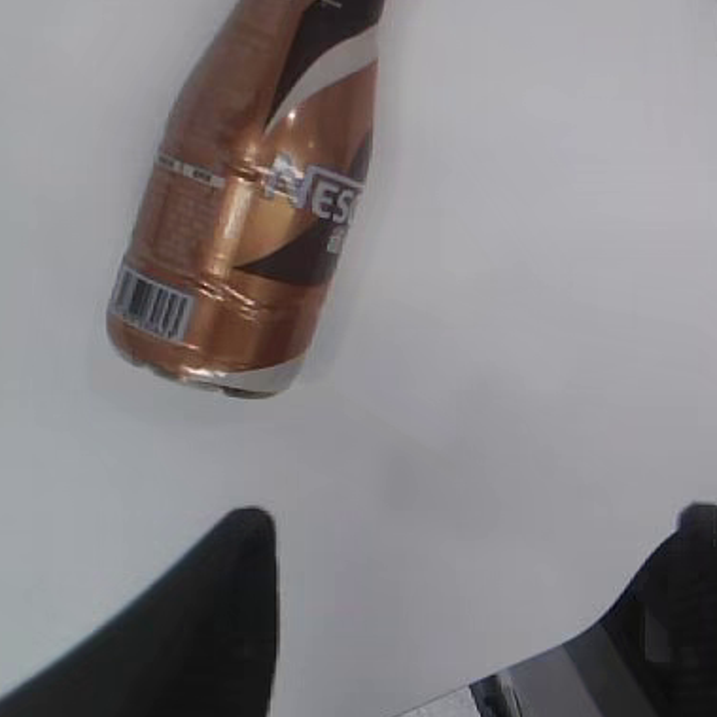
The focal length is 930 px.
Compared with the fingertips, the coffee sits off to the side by 2 in left.
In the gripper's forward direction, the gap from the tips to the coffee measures 6 in.
